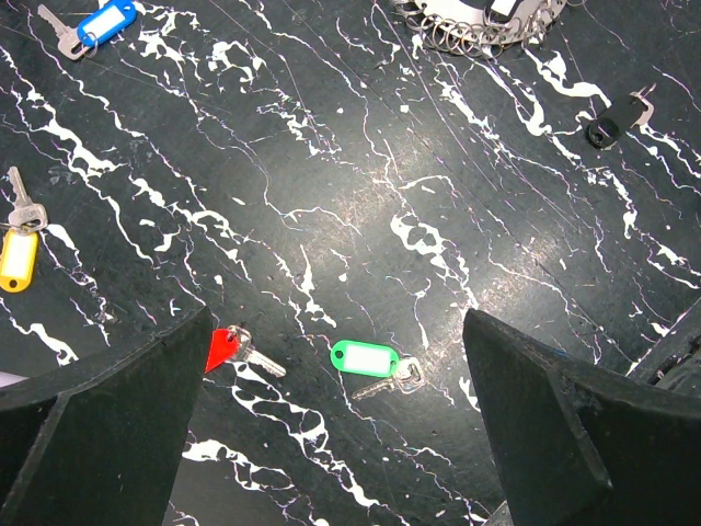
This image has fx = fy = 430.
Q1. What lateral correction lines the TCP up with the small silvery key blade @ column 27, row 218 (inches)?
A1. 9.1 in to the left

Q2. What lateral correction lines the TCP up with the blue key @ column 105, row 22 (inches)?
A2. 7.1 in to the left

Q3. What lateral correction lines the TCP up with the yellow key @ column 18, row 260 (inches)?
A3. 9.2 in to the left

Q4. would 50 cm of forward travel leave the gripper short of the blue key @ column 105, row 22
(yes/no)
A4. no

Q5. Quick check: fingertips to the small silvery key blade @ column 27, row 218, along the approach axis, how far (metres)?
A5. 0.145 m

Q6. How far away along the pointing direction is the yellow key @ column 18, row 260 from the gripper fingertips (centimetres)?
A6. 11.9 cm

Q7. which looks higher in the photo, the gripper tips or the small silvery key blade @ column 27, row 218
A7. the small silvery key blade @ column 27, row 218

